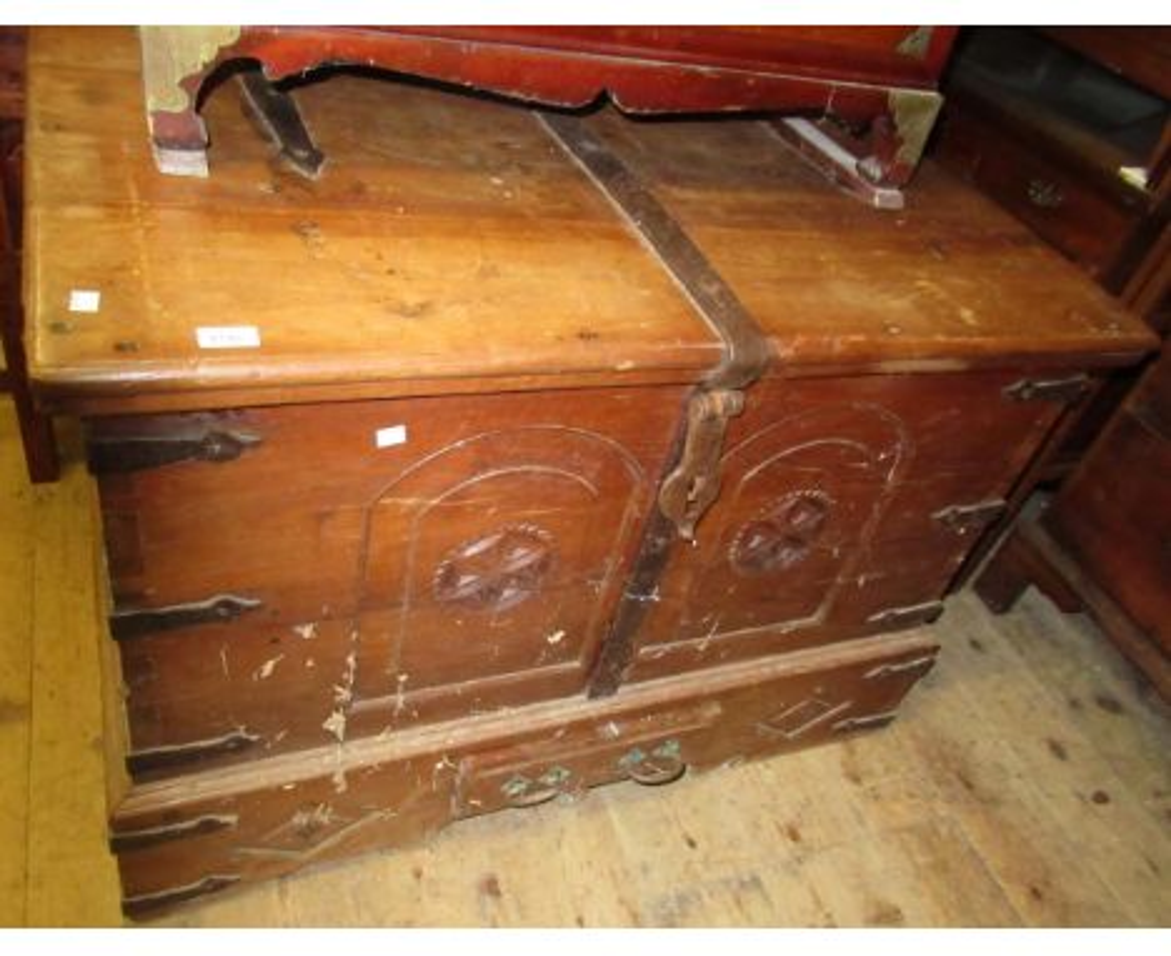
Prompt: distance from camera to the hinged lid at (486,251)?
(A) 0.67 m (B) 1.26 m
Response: (B)

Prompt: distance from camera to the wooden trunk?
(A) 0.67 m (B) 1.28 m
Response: (B)

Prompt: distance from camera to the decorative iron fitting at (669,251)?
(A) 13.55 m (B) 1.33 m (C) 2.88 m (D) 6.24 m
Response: (B)

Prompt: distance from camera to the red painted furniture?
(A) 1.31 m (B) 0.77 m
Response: (A)

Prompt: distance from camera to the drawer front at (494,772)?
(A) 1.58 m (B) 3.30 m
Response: (A)

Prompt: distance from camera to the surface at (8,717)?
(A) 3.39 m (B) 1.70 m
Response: (B)

